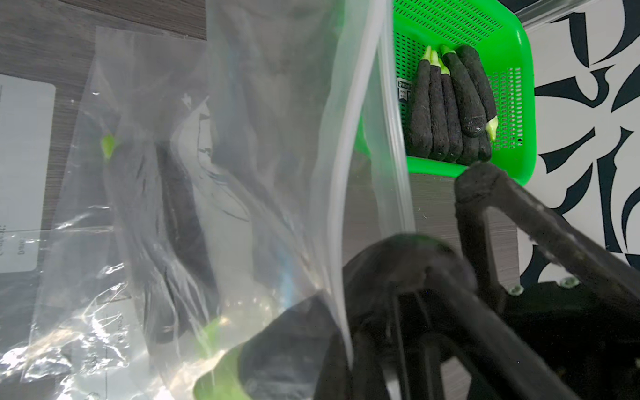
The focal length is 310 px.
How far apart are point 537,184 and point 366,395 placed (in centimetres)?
74.0

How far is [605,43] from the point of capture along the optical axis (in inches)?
21.09

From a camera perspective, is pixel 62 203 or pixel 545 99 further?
pixel 545 99

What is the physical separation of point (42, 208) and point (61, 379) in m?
0.13

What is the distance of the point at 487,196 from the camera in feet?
0.34

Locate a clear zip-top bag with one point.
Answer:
(275,100)

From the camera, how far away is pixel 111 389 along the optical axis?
0.940 feet

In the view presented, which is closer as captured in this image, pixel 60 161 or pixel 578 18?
pixel 60 161

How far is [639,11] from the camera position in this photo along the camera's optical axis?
493 mm

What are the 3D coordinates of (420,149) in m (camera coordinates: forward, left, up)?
(0.424, -0.141, 0.067)

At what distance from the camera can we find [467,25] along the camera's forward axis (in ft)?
1.51

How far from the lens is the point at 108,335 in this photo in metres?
0.29

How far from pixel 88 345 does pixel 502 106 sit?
61.2cm

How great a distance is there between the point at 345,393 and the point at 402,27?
0.49 metres

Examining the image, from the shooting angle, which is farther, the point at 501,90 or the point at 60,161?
the point at 501,90

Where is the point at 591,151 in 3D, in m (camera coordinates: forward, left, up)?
(0.562, -0.525, 0.087)

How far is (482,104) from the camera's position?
0.47m

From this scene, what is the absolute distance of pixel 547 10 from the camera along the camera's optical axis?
1.955 feet
